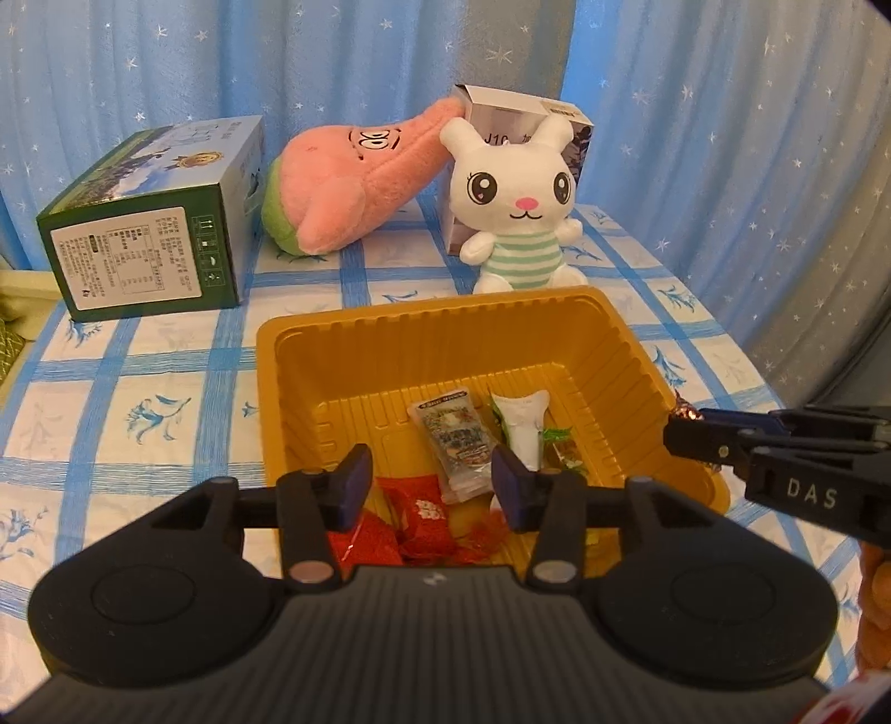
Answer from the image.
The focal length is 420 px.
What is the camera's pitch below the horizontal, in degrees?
46
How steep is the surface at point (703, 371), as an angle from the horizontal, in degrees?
0
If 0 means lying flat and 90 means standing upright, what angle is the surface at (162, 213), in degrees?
86
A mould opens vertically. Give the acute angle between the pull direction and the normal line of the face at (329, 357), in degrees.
79
